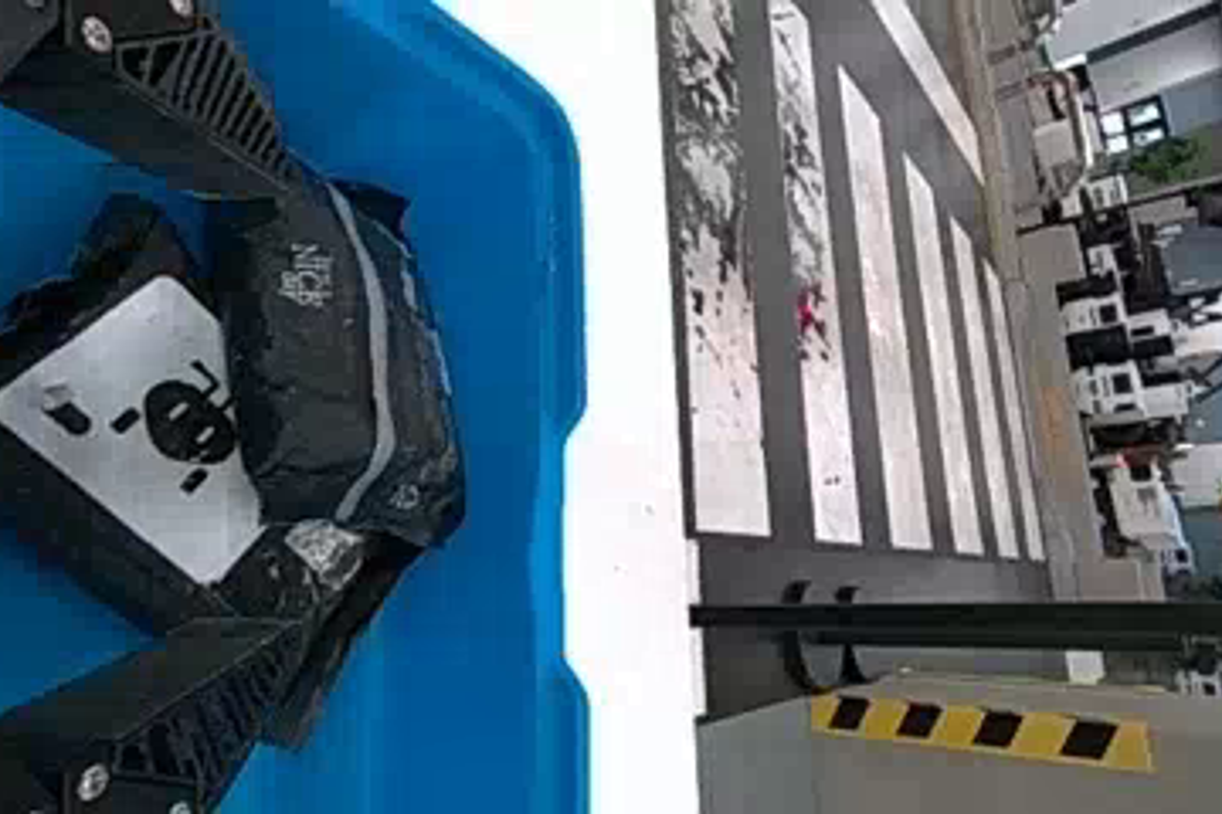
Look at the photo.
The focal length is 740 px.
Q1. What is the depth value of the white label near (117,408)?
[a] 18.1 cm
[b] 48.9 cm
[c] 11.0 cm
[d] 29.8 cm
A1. [a] 18.1 cm

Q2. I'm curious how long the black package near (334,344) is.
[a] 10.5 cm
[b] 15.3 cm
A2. [a] 10.5 cm

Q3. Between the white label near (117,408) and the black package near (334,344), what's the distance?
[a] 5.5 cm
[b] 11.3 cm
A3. [a] 5.5 cm

